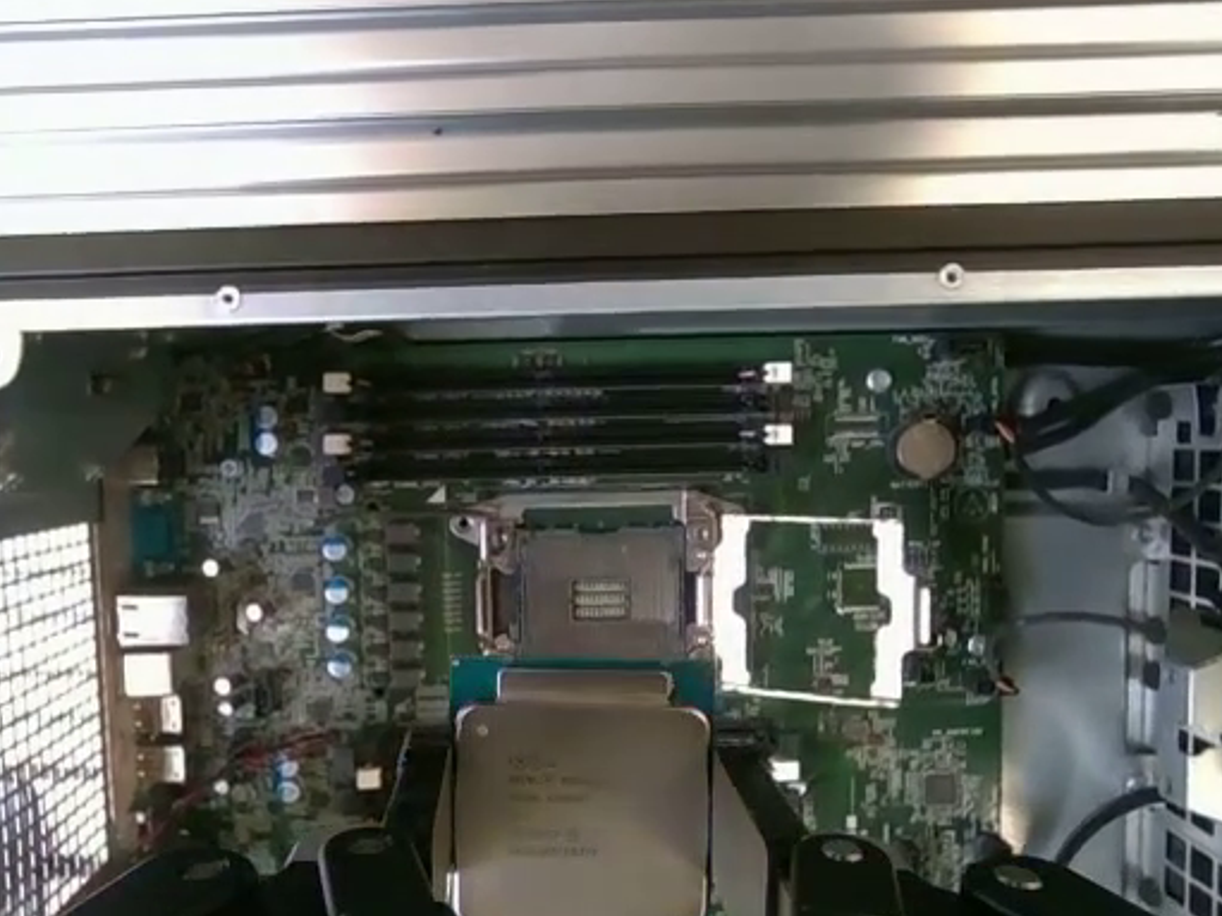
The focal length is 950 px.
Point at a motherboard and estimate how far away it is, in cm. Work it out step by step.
Position in the image: (388, 515)
Edge pixels: (189, 603), (999, 610)
Apparent span = sqrt((999 - 189)**2 + (610 - 603)**2) = 810 px
Actual span ~ 28.4 cm
Depth = focal length * actual span / apparent span = 950 * 28.4 / 810 = 33.3 cm
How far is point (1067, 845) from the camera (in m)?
0.342
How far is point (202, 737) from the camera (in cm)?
33.4
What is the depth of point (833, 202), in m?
0.345
